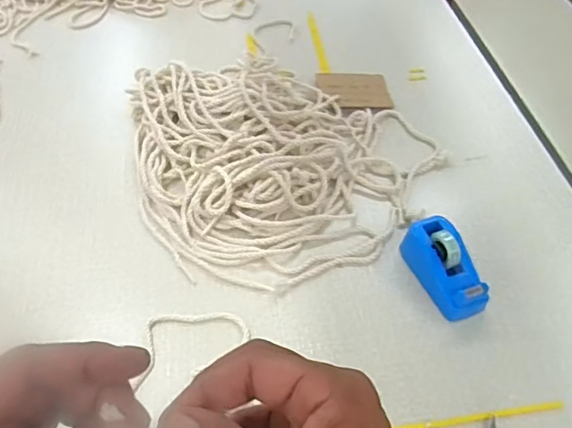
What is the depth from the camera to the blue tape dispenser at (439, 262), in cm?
60.1
